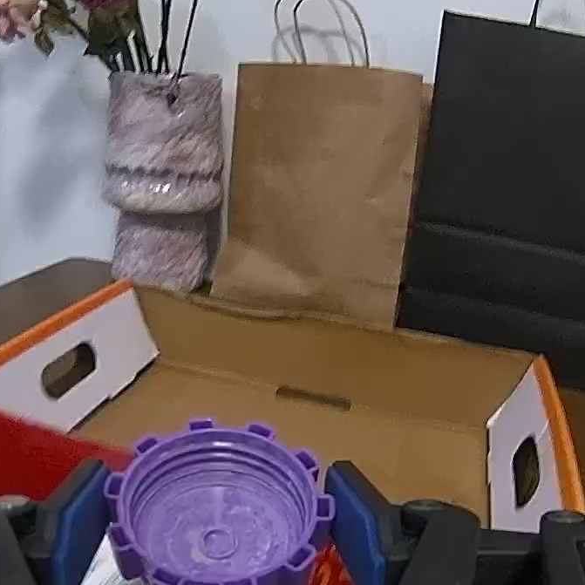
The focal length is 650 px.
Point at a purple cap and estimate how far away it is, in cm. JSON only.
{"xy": [224, 516], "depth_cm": 14.5}
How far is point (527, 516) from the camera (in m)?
0.309
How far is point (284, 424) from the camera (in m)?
0.469
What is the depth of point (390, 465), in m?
0.425
